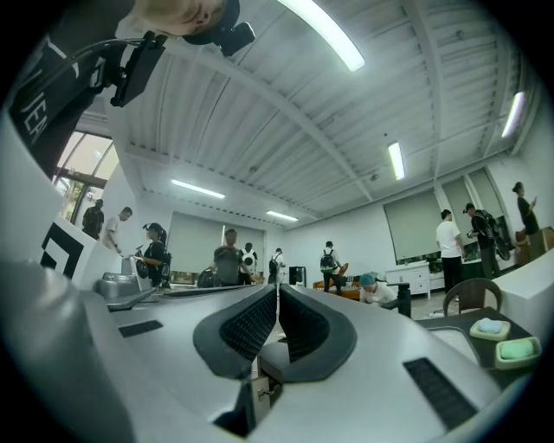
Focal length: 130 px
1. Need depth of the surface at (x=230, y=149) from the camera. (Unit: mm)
1946 millimeters, roughly.
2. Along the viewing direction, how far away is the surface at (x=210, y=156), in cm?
About 203.8 centimeters from the camera.
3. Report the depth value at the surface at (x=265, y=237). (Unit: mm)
5176 millimeters or so.
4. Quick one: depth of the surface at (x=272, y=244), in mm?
Close to 5221 millimeters.
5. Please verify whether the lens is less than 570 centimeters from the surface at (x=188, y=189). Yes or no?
Yes.
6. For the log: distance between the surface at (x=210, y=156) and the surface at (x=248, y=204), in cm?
Estimated: 198.7 centimeters.
